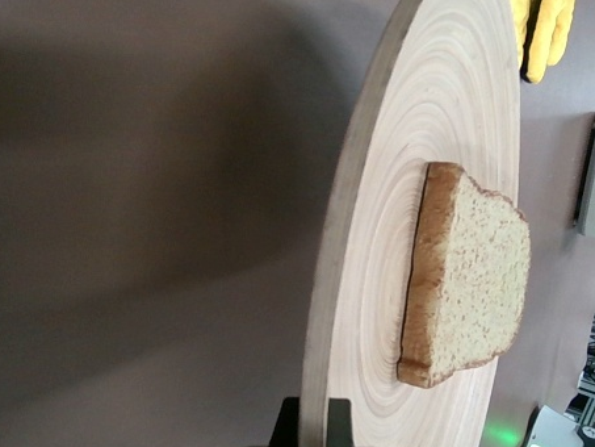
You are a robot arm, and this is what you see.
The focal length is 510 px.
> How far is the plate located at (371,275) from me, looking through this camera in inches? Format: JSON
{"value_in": 8.3}
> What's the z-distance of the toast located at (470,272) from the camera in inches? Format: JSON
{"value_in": 10.7}
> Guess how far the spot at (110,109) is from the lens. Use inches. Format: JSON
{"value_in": 8.1}
